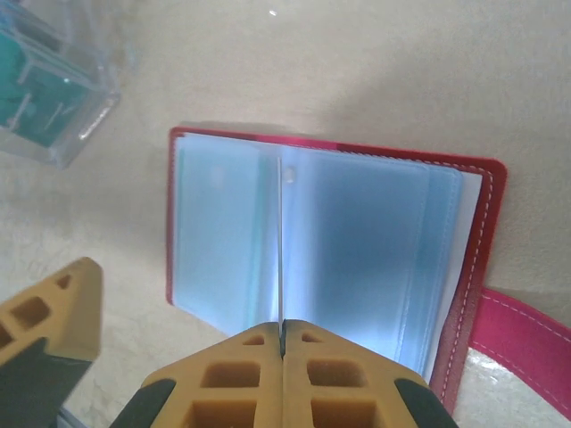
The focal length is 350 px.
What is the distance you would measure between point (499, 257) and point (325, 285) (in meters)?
0.063

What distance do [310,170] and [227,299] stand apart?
81mm

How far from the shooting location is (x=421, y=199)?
11.8 centimetres

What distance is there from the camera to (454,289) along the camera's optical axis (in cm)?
11.7

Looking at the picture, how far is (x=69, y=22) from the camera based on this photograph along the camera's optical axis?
0.750 feet

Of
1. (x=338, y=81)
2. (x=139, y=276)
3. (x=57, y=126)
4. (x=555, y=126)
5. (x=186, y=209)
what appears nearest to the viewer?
(x=555, y=126)

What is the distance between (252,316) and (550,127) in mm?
138

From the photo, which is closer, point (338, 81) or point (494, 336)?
point (494, 336)

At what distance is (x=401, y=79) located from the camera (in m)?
0.123

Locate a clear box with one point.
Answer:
(49, 89)

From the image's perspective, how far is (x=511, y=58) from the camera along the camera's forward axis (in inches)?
4.10

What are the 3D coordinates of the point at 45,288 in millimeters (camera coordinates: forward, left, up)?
(130, 89, -29)

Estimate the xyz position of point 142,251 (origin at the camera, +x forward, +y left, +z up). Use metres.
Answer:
(0.233, 0.094, -0.027)

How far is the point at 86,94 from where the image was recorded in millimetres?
238

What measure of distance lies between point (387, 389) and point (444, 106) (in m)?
0.094

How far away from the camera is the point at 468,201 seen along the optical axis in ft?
0.364

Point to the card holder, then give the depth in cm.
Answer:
(357, 251), 13.3 cm

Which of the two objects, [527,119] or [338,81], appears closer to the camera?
[527,119]

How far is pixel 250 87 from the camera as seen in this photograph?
0.164 m
